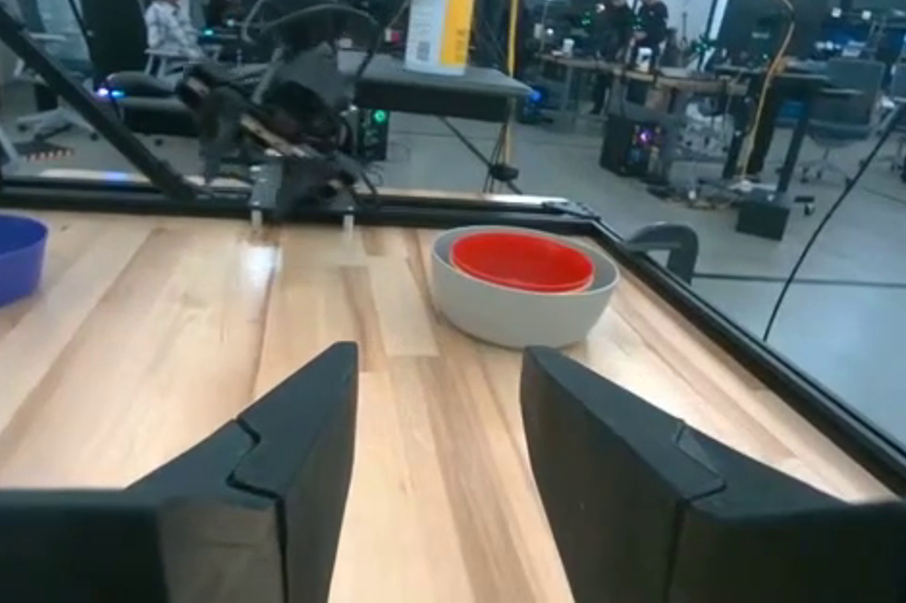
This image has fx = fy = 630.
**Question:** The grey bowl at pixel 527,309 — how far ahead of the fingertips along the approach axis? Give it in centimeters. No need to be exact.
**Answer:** 34

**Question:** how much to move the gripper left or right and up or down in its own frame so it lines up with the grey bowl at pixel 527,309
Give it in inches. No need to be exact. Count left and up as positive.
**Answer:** [-4, -6]

